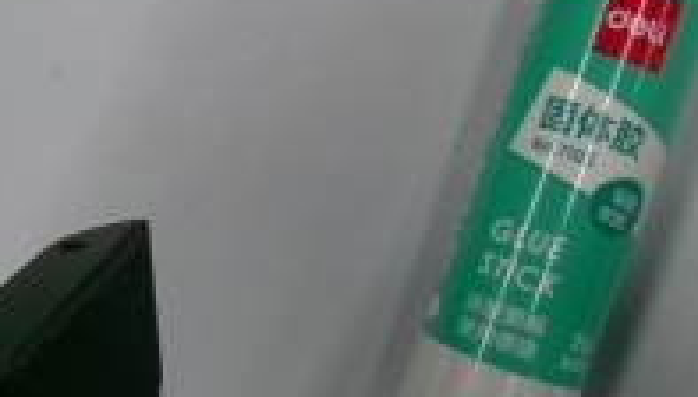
> Compute the depth of the green-and-white glue stick seen at (568, 168) in camera coordinates. Use a full sentence.
The estimated depth of the green-and-white glue stick seen at (568, 168) from the camera is 4.0 inches.
> Relative to point (660, 288), how far back does point (104, 182) sit? Tell me briefly.
Depth-wise, point (104, 182) exceeds point (660, 288) by 1.2 inches.
> What's the z-distance of point (249, 260) from the camera? Use a full sentence.
The estimated depth of point (249, 260) from the camera is 5.5 inches.
> Guess how far point (76, 189) is from the lens. Tell me briefly.
The depth of point (76, 189) is 5.9 inches.
> Need depth of point (139, 125) from the camera. Tell me briefly.
Point (139, 125) is at a depth of 5.8 inches.
> Looking at this photo, what's the depth of point (458, 363)? Tell me briefly.
The z-distance from the camera to point (458, 363) is 4.1 inches.
